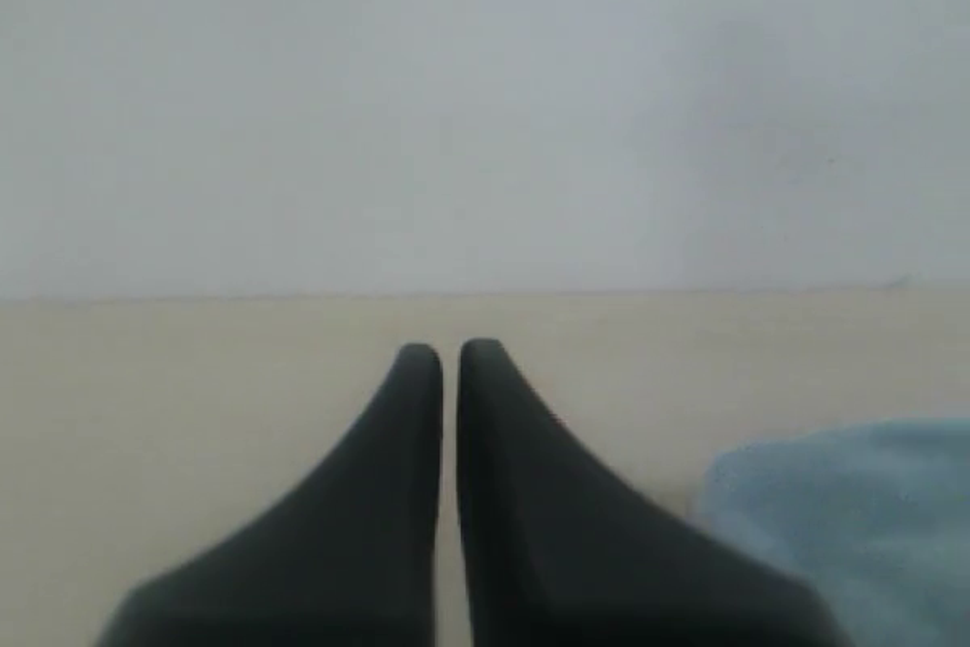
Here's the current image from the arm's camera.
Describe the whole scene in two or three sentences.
Two dark gripper fingers reach up from the bottom of the view, nearly touching at their tips, over a plain beige surface. A light blue item that looks like soft fabric lies at the lower right. Behind the surface is a plain pale grey area, and the whole picture is a little blurry.
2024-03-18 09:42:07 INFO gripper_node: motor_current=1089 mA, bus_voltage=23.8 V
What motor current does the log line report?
1089 mA
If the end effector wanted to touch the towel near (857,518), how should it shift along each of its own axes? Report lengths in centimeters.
right 20.0 centimetres / down 20.4 centimetres / forward 22.0 centimetres
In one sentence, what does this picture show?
It shows a dark two-fingered gripper in front of a beige surface, with a light blue, cloth-like item off to the right.
